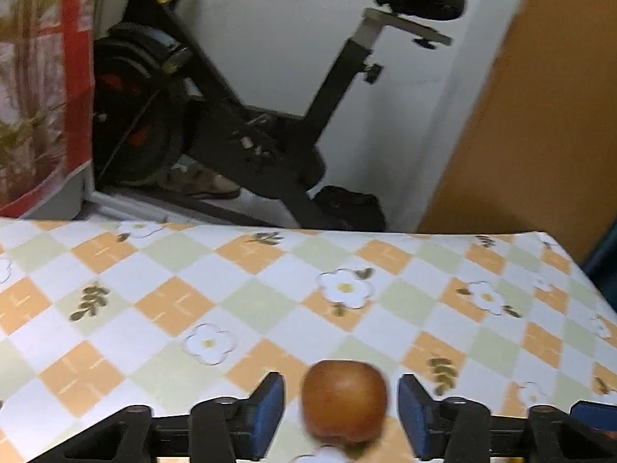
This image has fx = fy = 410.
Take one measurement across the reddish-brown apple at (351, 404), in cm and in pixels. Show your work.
Physical size ≈ 5.9 cm
Endpoints: (300, 401), (388, 407)
Size in pixels = √((388 − 300)² + (407 − 401)²) = 88 px
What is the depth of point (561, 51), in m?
0.430
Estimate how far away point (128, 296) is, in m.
0.321
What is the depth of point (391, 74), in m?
1.028
